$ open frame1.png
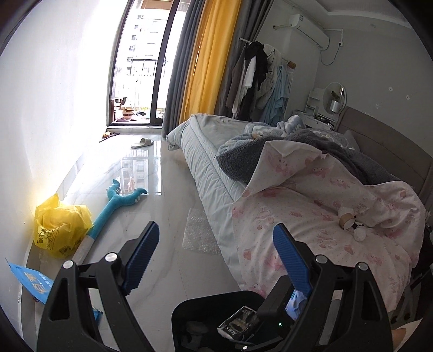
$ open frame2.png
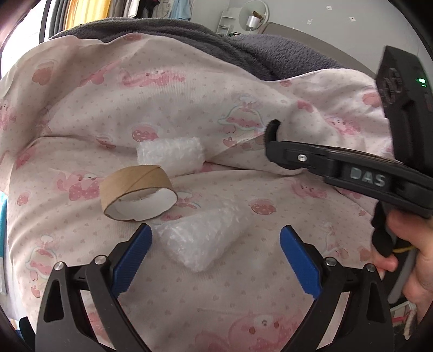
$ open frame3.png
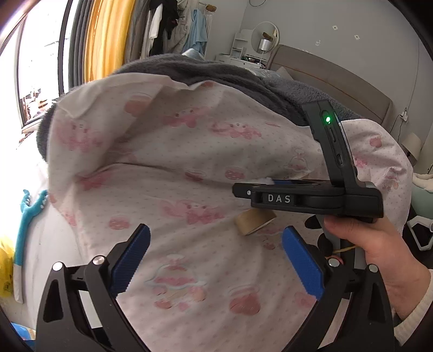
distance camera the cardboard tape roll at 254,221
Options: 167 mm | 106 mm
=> 167 mm
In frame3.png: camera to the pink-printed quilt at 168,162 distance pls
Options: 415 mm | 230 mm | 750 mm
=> 230 mm
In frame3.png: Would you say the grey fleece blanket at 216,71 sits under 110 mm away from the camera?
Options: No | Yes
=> No
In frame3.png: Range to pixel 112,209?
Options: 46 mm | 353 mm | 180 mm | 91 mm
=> 180 mm
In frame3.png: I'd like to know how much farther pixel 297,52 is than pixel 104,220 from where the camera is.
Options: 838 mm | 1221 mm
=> 1221 mm
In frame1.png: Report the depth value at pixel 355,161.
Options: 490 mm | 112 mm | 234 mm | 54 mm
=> 490 mm
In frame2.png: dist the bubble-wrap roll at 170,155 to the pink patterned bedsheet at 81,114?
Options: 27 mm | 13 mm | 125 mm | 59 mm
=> 125 mm
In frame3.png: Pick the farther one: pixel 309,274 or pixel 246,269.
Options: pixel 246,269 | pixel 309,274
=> pixel 246,269
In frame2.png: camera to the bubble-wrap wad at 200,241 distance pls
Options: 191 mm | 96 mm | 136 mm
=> 96 mm
